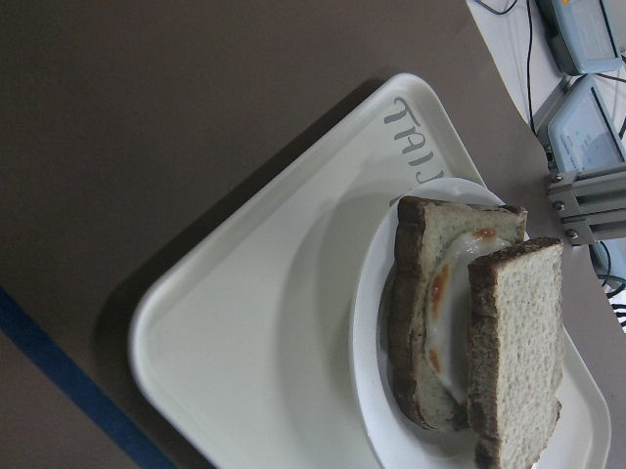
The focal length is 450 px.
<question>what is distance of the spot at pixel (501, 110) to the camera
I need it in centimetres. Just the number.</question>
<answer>40.3</answer>
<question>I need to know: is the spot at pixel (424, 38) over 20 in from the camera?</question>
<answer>No</answer>
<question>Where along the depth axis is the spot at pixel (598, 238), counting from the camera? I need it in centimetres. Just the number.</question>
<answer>42.3</answer>
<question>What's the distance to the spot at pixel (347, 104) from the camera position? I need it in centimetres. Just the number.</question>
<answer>29.0</answer>
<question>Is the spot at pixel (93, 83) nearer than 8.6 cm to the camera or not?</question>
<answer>No</answer>
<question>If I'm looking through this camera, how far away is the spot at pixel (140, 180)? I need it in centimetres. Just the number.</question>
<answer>20.5</answer>
